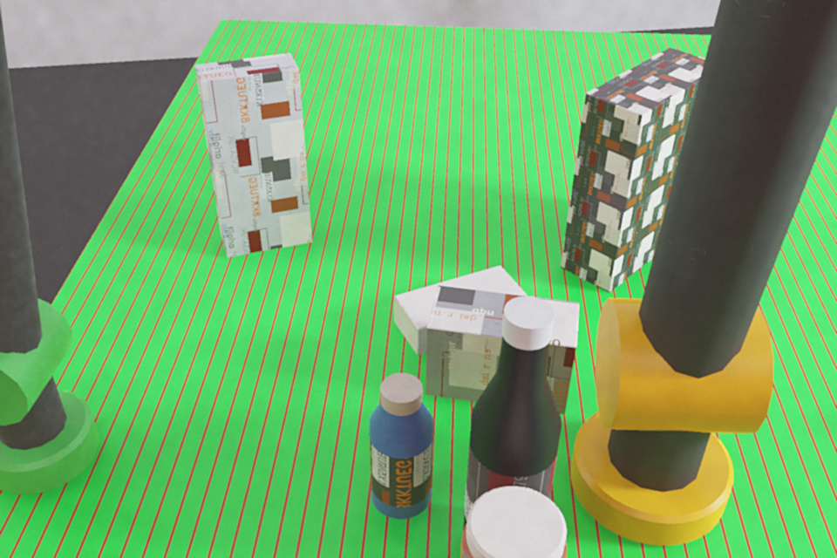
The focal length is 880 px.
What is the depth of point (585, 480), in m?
0.68
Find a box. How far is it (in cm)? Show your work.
Pixel: (627, 166)
Edges: (591, 283), (649, 58)
Size in pixels = sqrt((649 - 591)^2 + (283 - 58)^2) = 232 px
Physical size: about 23.2 cm
Distance from the camera = focal length * physical size / size in pixels = 880 * 23.2 / 232 = 88.0 cm
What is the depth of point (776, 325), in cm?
87.2
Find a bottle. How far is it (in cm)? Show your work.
Pixel: (401, 449)
Edges: (370, 446), (432, 446)
Size in pixels = 432 - 370 = 62 px
Physical size: about 4.6 cm
Distance from the camera = focal length * physical size / size in pixels = 880 * 4.6 / 62 = 65.3 cm
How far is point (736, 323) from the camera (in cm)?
55.4
